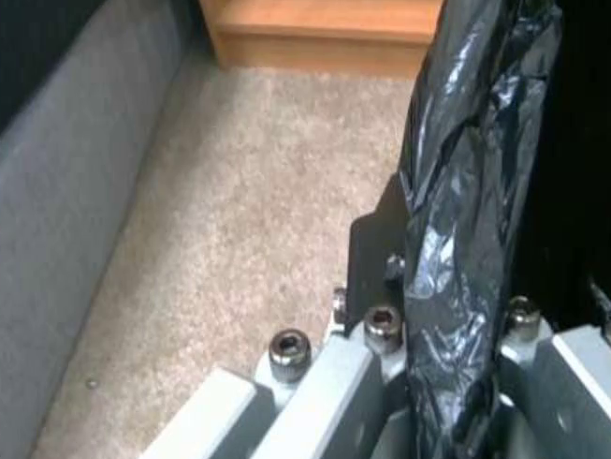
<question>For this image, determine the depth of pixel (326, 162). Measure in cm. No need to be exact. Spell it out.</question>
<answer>sixty-one centimetres</answer>
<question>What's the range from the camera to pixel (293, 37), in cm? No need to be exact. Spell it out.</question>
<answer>seventy centimetres</answer>
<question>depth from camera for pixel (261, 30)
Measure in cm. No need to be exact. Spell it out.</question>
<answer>seventy-one centimetres</answer>
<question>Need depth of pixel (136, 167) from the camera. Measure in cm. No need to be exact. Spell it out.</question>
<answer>sixty-six centimetres</answer>
